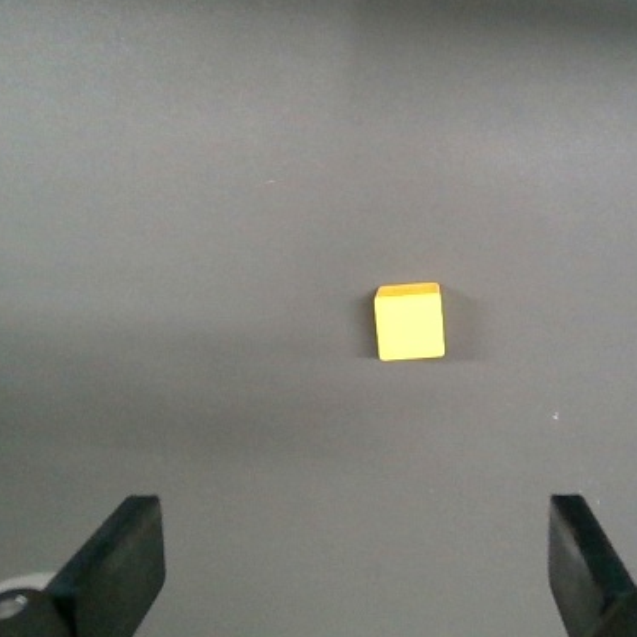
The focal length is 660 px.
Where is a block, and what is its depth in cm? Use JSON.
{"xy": [409, 307], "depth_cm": 49.2}
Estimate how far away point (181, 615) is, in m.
0.601
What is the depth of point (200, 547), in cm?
59.0
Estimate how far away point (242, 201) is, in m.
0.538
